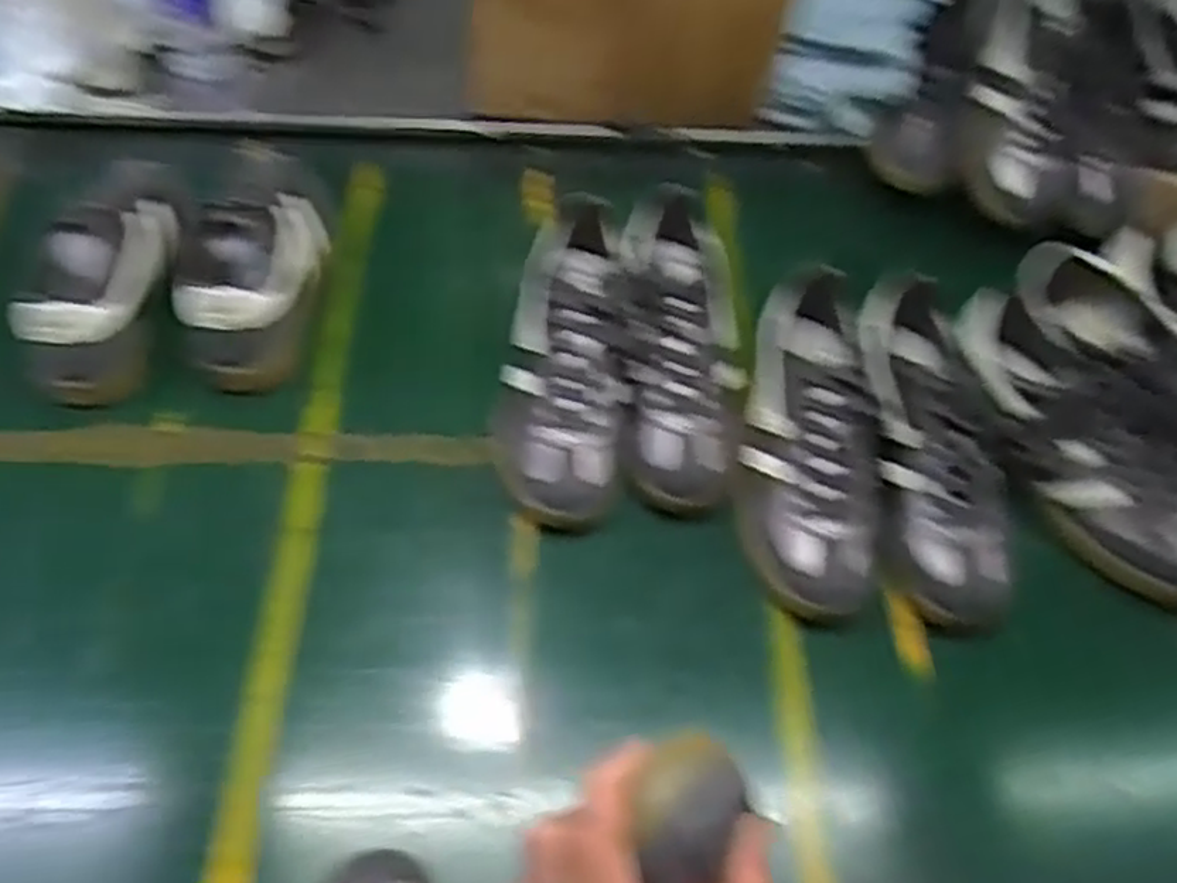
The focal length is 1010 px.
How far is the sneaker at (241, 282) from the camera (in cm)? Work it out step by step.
Opposite edges: (280, 152), (219, 389)
True size across the view ≈ 20.9 cm
Size in pixels = √((280 - 219)² + (389 - 152)²) = 245 px
Distance = focal length · true size / size in pixels = 1010 · 20.9 / 245 = 86.2 cm
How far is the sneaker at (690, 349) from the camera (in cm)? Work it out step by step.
Opposite edges: (680, 185), (688, 515)
True size across the view ≈ 26.6 cm
Size in pixels = √((688 - 680)² + (515 - 185)²) = 330 px
Distance = focal length · true size / size in pixels = 1010 · 26.6 / 330 = 81.4 cm
